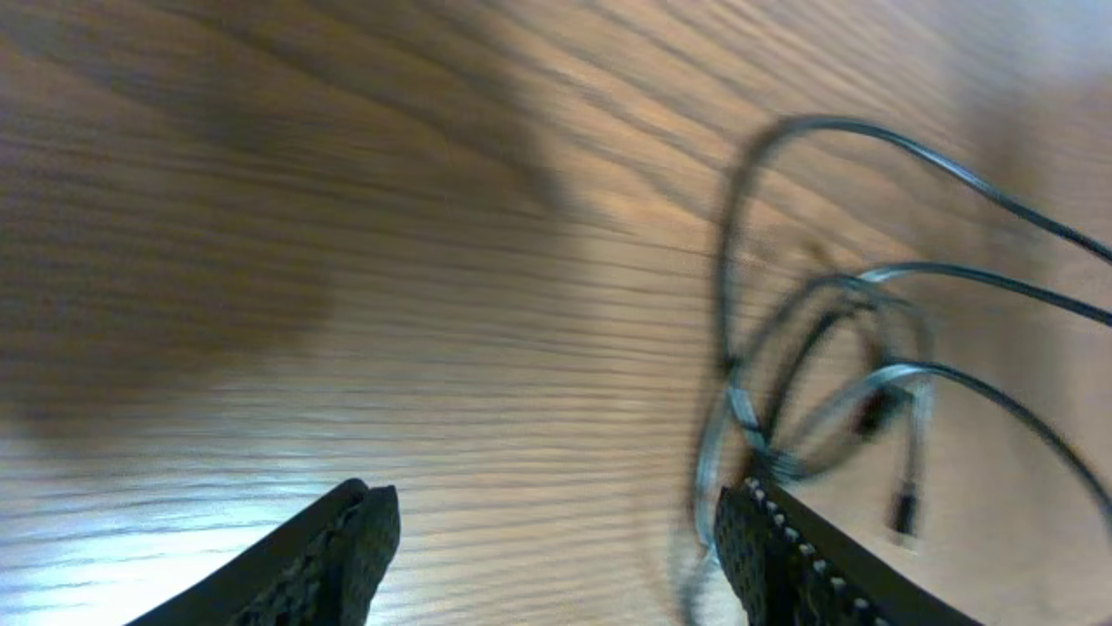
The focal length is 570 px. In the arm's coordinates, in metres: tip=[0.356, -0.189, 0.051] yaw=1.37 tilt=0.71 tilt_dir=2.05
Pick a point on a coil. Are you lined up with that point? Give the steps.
Coil: at (817, 364)
Going straight down, the gripper lands at: (425, 437)
Gap right in the image ≈ 0.170 m
Gap up in the image ≈ 0.009 m
Image right, in the arm's axes = (cos(yaw), sin(yaw)) = (cos(1.37), sin(1.37)) = (0.199, 0.980)
Image up, in the arm's axes = (-sin(yaw), cos(yaw)) = (-0.980, 0.199)
Move = gap right × image right + gap up × image up = 0.170 × (0.199, 0.980) + 0.009 × (-0.980, 0.199) = (0.025, 0.168) m
Target = tip + move = (0.356, -0.189) + (0.025, 0.168) = (0.381, -0.021) m
Length of the move = √(0.025² + 0.168²) = 0.170 m
Lined up (within 0.02 m)? 0.170 ≥ 0.02, so no
